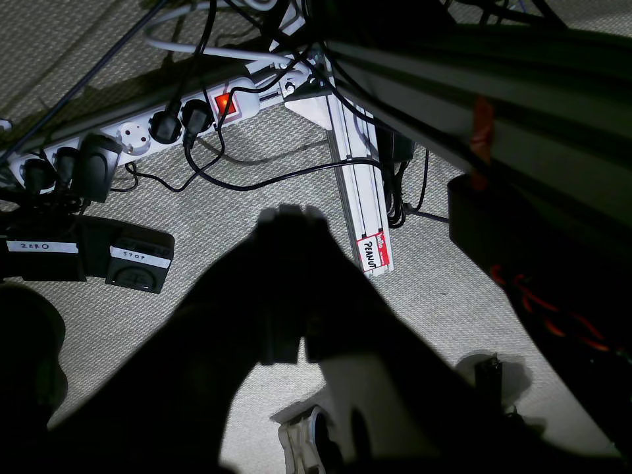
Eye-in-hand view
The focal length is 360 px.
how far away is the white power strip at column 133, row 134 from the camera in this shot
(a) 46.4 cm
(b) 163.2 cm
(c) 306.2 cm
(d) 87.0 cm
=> a
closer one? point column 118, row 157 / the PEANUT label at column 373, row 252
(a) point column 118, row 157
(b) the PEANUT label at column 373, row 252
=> a
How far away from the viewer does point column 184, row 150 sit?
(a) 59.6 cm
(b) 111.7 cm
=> a
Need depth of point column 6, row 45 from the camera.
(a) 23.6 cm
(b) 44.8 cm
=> b
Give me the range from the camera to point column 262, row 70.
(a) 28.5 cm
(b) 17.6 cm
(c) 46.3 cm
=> c
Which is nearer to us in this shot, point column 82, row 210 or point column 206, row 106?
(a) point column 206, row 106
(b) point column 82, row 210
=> a
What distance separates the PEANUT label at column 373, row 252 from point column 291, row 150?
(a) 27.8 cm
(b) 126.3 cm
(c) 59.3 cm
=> a
